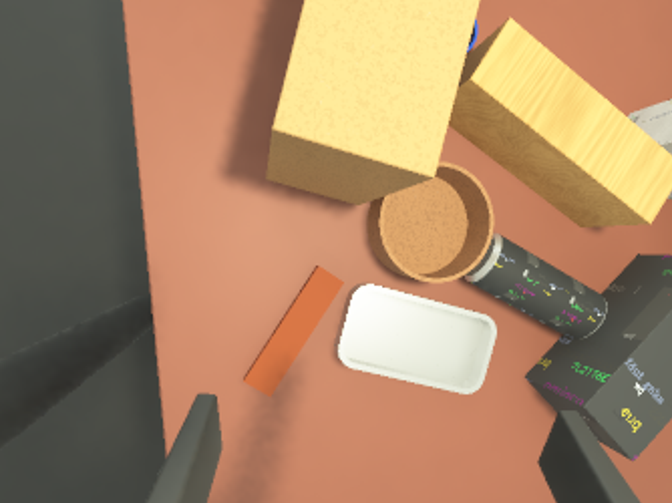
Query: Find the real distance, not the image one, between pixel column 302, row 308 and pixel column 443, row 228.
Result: 16 centimeters.
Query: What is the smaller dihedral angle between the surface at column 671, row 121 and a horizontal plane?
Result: 90 deg.
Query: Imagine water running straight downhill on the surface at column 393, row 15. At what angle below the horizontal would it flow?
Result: 0 deg.
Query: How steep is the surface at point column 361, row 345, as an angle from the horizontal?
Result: 0 deg.
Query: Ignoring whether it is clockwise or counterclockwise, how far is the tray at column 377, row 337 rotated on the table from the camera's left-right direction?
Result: 15 deg.
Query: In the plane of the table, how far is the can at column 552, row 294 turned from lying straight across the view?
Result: 28 deg.
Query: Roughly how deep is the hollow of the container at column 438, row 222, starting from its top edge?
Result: 4 centimeters.
